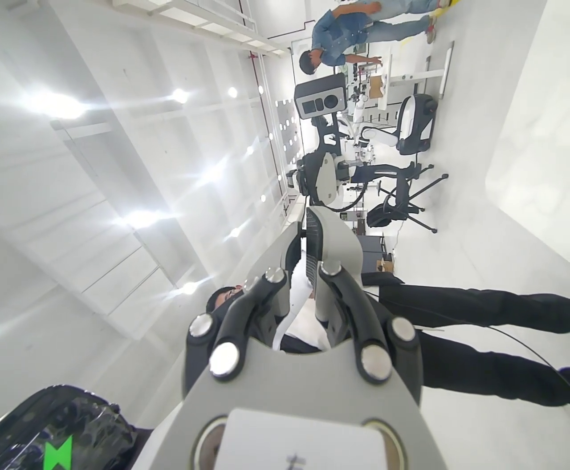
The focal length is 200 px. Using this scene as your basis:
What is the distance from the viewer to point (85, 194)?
7.103 feet

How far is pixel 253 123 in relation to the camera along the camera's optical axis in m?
4.786

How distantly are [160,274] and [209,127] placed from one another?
2650 millimetres

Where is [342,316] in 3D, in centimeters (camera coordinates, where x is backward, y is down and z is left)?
(-7.5, 3.7, -1.5)

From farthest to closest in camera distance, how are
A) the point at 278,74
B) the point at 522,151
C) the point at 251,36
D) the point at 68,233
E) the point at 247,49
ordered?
1. the point at 278,74
2. the point at 247,49
3. the point at 251,36
4. the point at 68,233
5. the point at 522,151

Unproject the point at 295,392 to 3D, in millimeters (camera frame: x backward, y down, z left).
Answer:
(-53, 46, 2)

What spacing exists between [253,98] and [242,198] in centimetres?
262.4

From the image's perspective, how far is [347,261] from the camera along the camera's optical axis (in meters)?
0.095

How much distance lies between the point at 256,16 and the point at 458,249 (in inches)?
253.05

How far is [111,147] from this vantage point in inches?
94.07

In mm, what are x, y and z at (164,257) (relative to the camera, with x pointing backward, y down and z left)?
(-2901, 546, 2023)

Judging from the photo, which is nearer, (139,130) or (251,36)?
(139,130)

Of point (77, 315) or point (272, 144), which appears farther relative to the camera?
point (272, 144)

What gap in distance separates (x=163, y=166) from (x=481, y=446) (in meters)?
4.312

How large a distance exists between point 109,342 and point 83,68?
3.075 metres

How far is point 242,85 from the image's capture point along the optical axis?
4.483 meters

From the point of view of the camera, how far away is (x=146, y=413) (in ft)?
8.521

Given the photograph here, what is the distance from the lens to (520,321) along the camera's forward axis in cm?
77.3

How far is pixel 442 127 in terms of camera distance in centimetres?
215.3

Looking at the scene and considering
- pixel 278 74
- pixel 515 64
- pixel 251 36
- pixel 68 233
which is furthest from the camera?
pixel 278 74

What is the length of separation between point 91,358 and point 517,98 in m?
3.647

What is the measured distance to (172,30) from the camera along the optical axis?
308.6 centimetres

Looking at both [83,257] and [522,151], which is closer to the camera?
[522,151]
